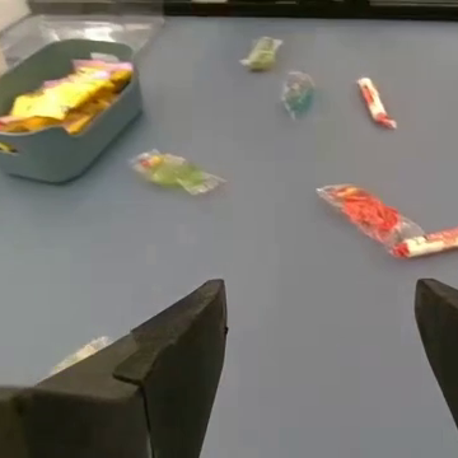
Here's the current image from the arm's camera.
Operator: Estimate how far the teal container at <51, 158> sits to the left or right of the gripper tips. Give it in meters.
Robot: 0.196 left
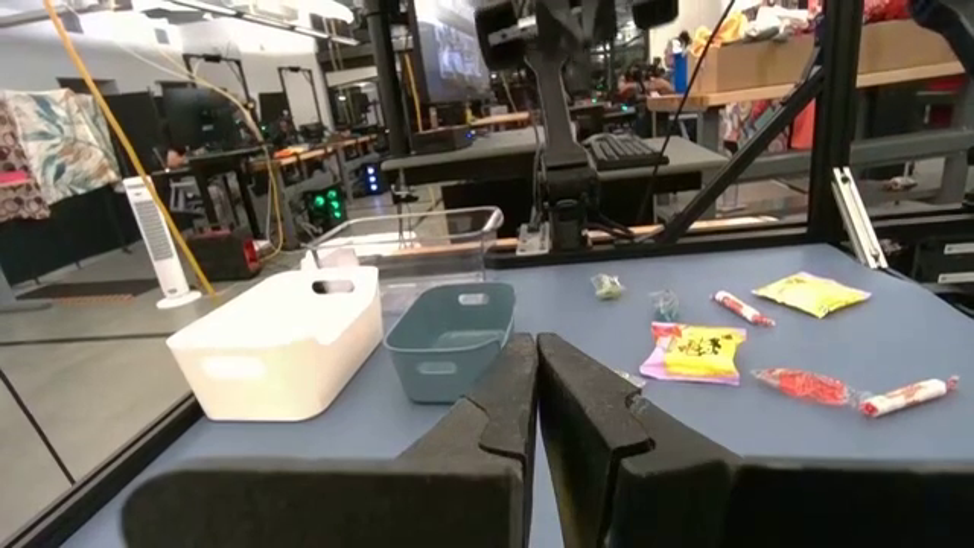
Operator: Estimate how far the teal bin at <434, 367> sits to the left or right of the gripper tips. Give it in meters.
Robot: 0.058 left
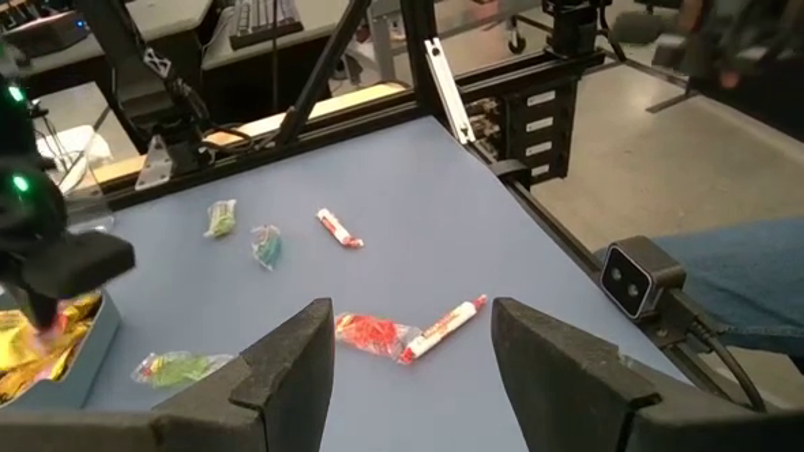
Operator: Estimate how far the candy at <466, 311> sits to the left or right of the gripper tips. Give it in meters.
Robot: 0.065 right
